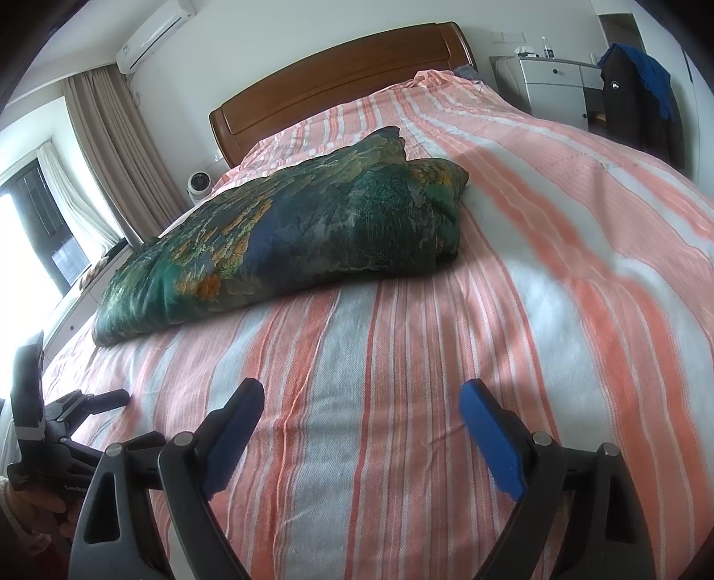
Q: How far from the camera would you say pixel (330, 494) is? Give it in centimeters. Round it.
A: Approximately 10 cm
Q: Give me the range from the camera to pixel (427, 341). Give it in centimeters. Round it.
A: Approximately 14 cm
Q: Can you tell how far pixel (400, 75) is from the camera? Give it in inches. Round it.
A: Approximately 48 in
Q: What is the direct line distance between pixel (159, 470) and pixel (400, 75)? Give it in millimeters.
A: Approximately 1879 mm
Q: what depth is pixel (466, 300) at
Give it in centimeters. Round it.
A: Approximately 14 cm
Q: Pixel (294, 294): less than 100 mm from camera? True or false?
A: False
